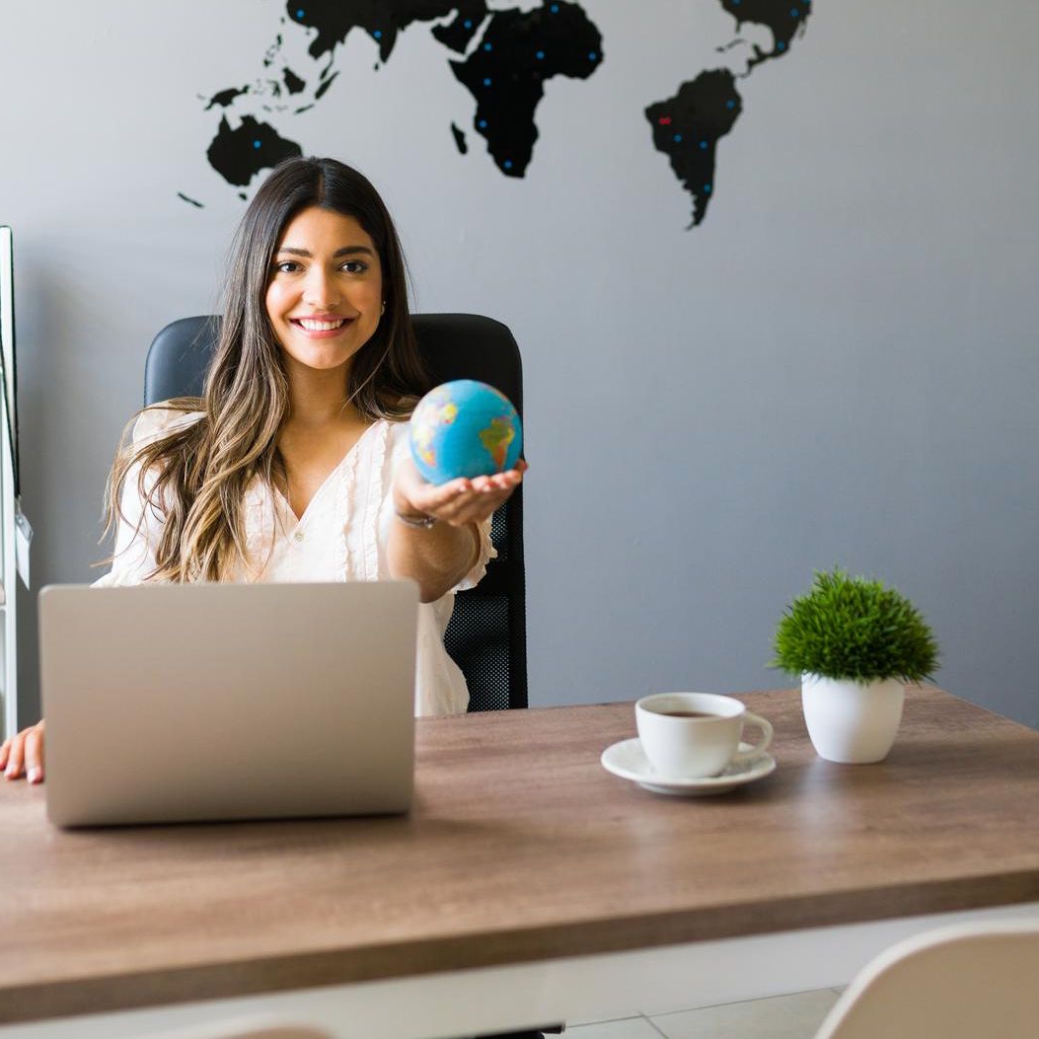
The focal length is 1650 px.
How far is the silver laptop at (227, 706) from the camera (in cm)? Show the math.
Edges: (41, 708), (415, 703)
Actual size ~ 28.6 cm
Apparent size = sqrt((415 - 41)**2 + (708 - 703)**2) = 374 px
Distance = focal length * actual size / apparent size = 1650 * 28.6 / 374 = 126.2 cm
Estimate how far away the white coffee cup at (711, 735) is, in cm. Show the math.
Edges: (637, 735), (773, 735)
Actual size ~ 11.5 cm
Apparent size = 773 - 637 = 136 px
Distance = focal length * actual size / apparent size = 1650 * 11.5 / 136 = 139.5 cm
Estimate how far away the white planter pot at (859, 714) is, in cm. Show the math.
Edges: (801, 709), (903, 709)
Actual size ~ 9.2 cm
Apparent size = 903 - 801 = 102 px
Distance = focal length * actual size / apparent size = 1650 * 9.2 / 102 = 148.8 cm
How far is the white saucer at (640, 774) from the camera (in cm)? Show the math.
Edges: (599, 758), (773, 772)
Actual size ~ 15.1 cm
Apparent size = sqrt((773 - 599)**2 + (772 - 758)**2) = 175 px
Distance = focal length * actual size / apparent size = 1650 * 15.1 / 175 = 142.4 cm
